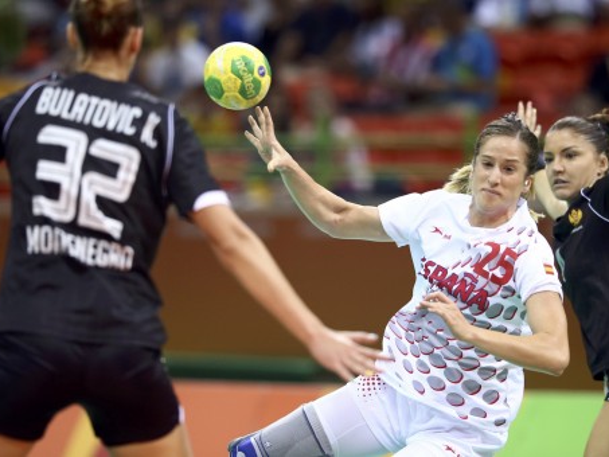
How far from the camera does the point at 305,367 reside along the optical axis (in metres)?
23.8

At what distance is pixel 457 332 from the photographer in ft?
29.8

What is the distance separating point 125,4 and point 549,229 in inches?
532

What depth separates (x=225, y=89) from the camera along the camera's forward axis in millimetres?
11072

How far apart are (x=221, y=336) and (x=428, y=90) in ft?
11.3

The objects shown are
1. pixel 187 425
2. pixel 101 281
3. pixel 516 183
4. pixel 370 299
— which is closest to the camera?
pixel 101 281

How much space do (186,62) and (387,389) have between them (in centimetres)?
1707

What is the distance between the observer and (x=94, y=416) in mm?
8292

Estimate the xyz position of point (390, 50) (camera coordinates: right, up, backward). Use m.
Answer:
(0.97, 2.00, -26.78)

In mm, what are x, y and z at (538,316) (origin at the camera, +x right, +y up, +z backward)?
(928, -349, -9441)

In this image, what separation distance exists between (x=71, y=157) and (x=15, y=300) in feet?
1.72

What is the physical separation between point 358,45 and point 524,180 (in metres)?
17.8

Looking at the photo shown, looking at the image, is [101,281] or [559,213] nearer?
[101,281]

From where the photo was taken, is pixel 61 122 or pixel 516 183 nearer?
pixel 61 122

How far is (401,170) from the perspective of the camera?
23.3m

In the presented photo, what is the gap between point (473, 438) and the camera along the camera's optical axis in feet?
33.4

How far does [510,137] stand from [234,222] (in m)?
2.44

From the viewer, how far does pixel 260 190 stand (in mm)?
24596

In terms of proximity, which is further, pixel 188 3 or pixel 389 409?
pixel 188 3

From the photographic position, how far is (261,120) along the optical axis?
34.9ft

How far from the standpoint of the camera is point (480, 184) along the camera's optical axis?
1015 centimetres

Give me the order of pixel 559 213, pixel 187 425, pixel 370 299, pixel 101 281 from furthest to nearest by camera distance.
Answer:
pixel 370 299 → pixel 187 425 → pixel 559 213 → pixel 101 281

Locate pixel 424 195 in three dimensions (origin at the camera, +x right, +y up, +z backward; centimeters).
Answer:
(54, 15, -1079)
